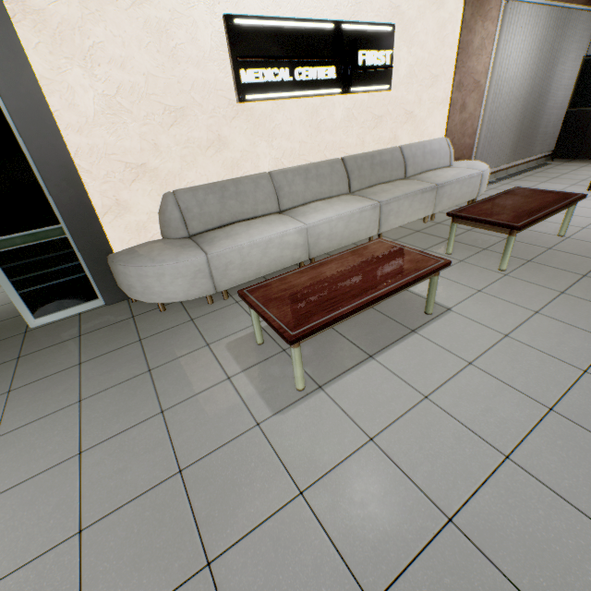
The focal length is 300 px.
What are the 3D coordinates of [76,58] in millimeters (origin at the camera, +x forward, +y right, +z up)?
(2559, -1899, 2051)

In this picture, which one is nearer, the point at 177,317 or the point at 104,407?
the point at 104,407

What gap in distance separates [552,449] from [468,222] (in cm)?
251

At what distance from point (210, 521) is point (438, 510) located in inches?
43.7

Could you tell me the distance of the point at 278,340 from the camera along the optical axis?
8.57 ft

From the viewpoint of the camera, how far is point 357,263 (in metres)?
2.57

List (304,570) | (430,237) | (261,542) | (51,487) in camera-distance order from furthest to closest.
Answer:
(430,237) > (51,487) > (261,542) > (304,570)

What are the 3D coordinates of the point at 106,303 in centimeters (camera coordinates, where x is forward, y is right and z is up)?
(342, -219, -9)

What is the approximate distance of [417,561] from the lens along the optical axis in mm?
1260

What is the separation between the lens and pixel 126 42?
8.83 ft

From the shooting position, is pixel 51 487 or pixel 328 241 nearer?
pixel 51 487

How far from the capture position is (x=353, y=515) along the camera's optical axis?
1.43 meters

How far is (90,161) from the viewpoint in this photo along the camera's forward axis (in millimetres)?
2879

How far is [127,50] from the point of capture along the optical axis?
2717mm

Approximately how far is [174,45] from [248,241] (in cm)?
200

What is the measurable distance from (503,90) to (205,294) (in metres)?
6.83

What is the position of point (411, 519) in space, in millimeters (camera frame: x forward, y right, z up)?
(1392, 546, -1055)

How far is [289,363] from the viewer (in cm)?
235

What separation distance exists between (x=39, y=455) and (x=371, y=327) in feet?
8.31

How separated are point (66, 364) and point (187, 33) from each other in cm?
334

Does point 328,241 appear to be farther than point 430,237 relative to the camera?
No

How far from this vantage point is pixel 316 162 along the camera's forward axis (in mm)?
4117

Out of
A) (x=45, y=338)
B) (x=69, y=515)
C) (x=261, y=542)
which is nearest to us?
(x=261, y=542)
